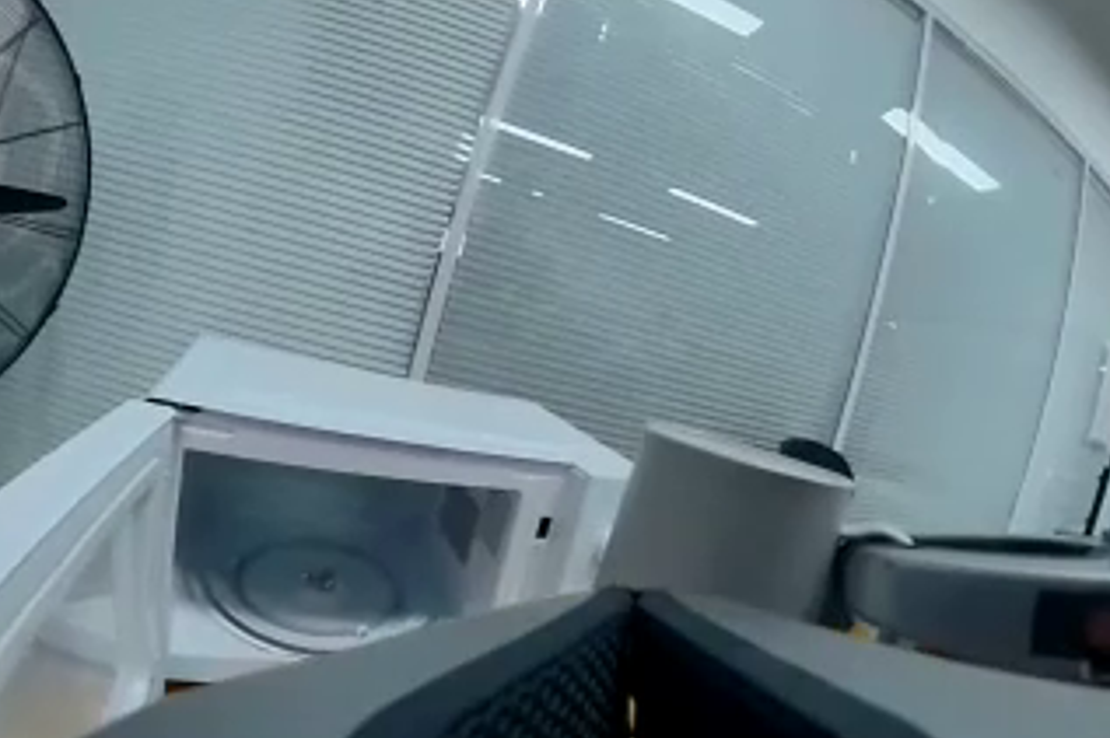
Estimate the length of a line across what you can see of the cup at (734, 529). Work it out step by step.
True size ≈ 7.2 cm
Endpoints: (621, 499), (830, 555)
Size in the image = sqrt((830 - 621)^2 + (555 - 499)^2) = 216 px
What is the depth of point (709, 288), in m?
1.214
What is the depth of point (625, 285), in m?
1.146
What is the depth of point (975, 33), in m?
1.487
